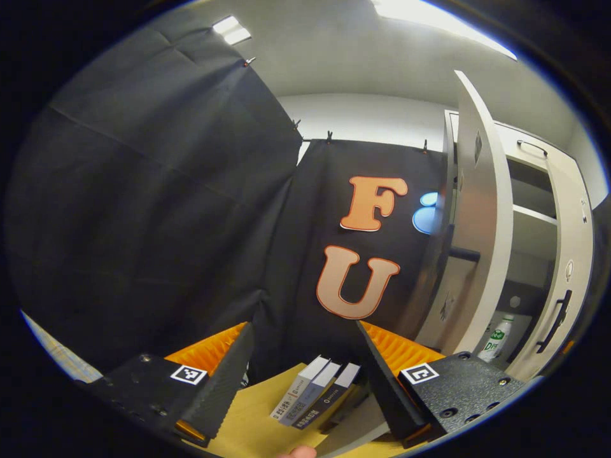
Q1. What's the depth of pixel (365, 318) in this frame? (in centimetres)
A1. 66.9 cm

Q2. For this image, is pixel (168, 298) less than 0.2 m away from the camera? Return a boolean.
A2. false

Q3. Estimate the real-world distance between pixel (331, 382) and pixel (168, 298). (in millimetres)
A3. 495 mm

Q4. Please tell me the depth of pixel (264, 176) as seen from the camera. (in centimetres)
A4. 76.2 cm

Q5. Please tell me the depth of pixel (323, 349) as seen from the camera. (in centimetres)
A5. 70.8 cm

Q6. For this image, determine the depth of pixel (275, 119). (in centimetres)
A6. 75.8 cm

